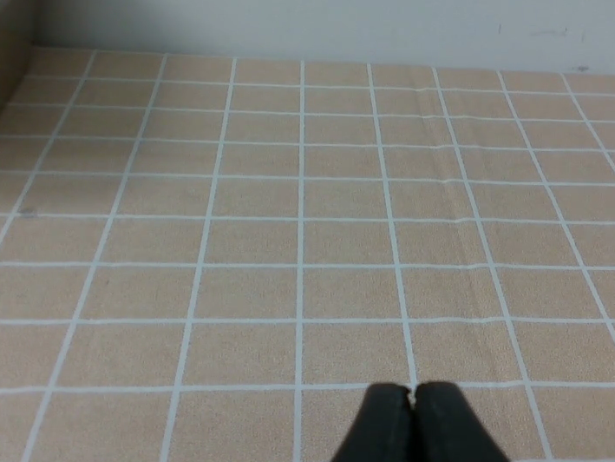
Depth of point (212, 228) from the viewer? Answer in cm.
About 40.5cm.
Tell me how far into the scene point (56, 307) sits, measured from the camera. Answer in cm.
About 35.7cm from the camera.
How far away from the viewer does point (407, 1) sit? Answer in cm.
54.7cm.
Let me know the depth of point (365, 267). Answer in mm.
Estimated at 380mm.
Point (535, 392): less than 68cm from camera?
Yes.
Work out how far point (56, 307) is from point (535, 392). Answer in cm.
Looks like 20.8cm.
